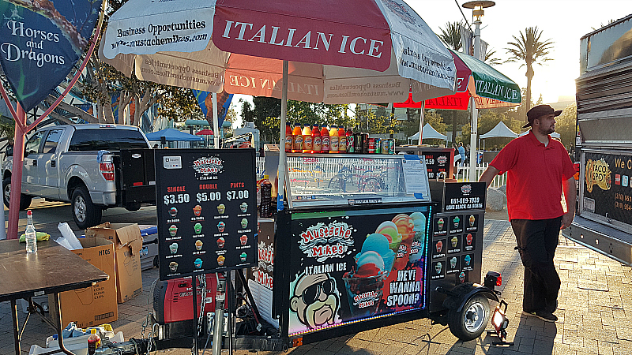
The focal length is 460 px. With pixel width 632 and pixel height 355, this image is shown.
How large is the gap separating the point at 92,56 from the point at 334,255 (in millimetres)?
12333

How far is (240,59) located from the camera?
5391mm

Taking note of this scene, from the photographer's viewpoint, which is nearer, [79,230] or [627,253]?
[627,253]

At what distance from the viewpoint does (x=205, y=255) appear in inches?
129

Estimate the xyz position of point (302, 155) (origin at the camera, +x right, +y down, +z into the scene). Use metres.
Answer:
(-0.11, -0.19, 3.77)

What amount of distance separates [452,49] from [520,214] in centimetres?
373

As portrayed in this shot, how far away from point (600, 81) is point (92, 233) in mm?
5770

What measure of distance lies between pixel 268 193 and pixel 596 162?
3.70m

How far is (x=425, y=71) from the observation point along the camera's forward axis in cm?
338

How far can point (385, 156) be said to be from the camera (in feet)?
13.6

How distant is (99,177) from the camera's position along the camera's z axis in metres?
8.38

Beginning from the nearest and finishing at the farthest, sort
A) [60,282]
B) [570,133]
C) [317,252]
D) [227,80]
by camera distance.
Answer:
[60,282], [317,252], [227,80], [570,133]

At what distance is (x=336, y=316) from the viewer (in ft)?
12.4

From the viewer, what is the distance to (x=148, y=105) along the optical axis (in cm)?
1501

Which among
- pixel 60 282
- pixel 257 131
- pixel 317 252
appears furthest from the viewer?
pixel 257 131

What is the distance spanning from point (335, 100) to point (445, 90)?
1.63 metres

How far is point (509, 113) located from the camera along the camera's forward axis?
63406 millimetres

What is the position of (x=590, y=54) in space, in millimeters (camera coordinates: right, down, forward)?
(3022, -1361, 5031)

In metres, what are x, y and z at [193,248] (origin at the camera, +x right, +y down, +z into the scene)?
(-0.86, 0.50, 3.23)

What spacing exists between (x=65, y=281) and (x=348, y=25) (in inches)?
94.7

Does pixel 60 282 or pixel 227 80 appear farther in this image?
pixel 227 80

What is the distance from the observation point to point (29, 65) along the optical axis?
4.43 m

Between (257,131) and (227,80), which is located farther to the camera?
(257,131)
